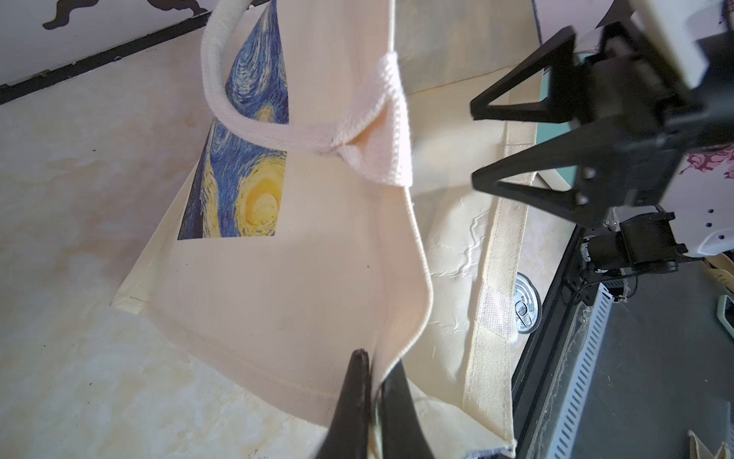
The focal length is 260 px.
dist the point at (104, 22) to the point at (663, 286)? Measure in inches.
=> roughly 43.0 in
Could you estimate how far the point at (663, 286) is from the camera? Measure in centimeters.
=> Estimated at 55.9 cm.
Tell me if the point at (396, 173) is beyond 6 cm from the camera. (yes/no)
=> yes
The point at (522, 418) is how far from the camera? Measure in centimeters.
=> Approximately 37.7 cm.
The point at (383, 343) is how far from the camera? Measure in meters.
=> 0.084 m from the camera.
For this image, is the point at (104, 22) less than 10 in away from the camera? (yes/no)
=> no
